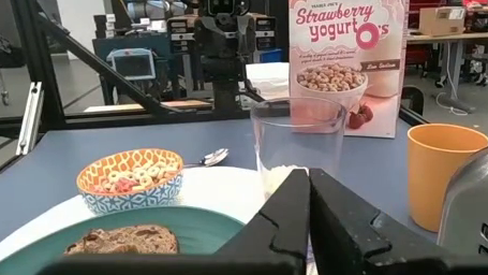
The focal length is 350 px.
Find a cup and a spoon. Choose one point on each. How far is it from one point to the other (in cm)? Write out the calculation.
Cup: at (433, 156), depth ≈ 33.6 cm
Spoon: at (213, 158), depth ≈ 55.2 cm
Gap across the image ≈ 25.1 cm
Depth gap = 55.2 − 33.6 = 21.6 cm
Total distance = √(gap across the image² + depth gap²) = √(25.1² + 21.6²) = 33.1 cm
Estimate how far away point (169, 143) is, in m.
0.626
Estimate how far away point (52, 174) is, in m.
0.521
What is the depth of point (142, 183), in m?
0.379
